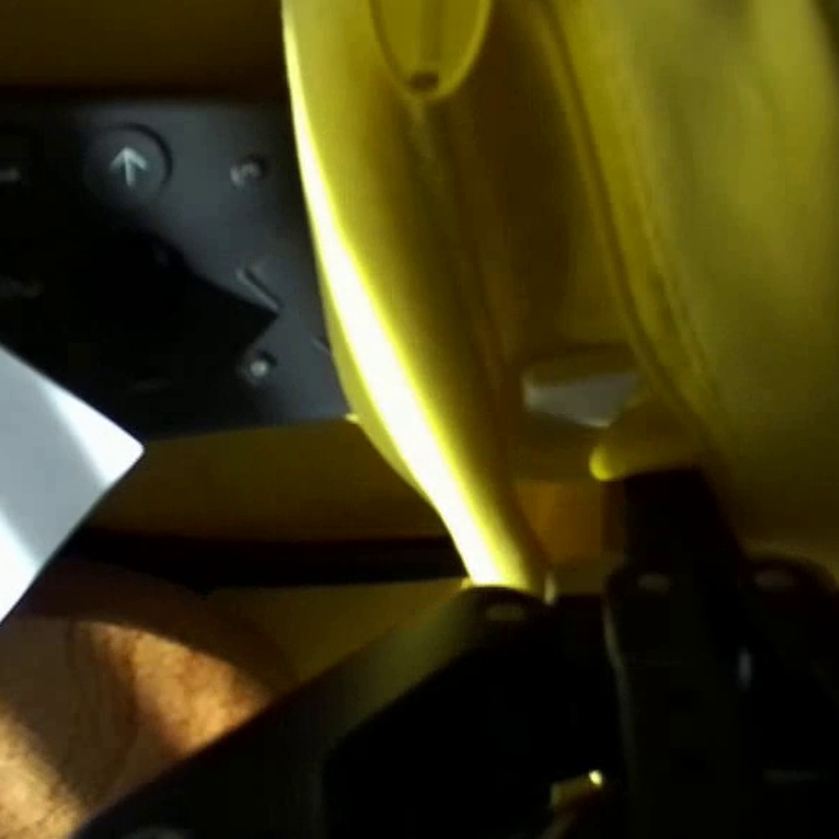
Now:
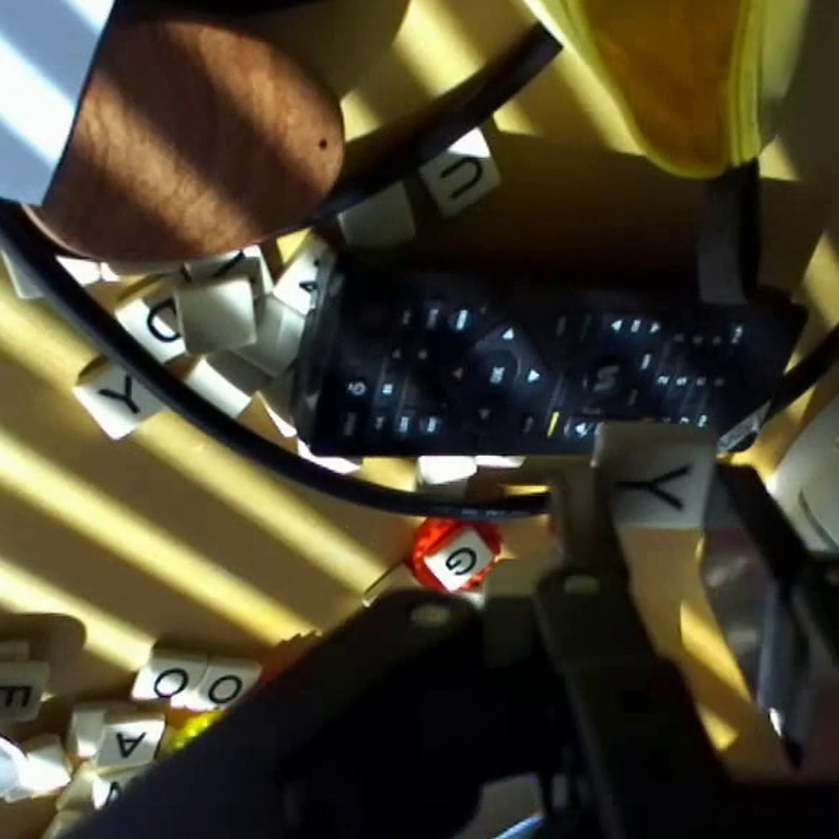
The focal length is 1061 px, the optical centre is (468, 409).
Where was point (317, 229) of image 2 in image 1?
hidden
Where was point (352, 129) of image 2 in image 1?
hidden
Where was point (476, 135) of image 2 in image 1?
hidden
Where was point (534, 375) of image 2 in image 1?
out of view
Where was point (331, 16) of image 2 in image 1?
[346, 596]
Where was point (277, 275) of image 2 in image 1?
out of view
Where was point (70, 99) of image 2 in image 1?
out of view
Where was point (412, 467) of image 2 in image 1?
out of view
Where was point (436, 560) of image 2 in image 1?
out of view
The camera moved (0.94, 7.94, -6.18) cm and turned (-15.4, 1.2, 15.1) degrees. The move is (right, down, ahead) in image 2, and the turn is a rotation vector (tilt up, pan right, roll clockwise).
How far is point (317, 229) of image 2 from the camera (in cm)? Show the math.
In image 1: hidden, so can't triangulate
Estimated depth ≈ 27.5 cm
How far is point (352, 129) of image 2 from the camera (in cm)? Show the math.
In image 1: hidden, so can't triangulate
Estimated depth ≈ 26.4 cm
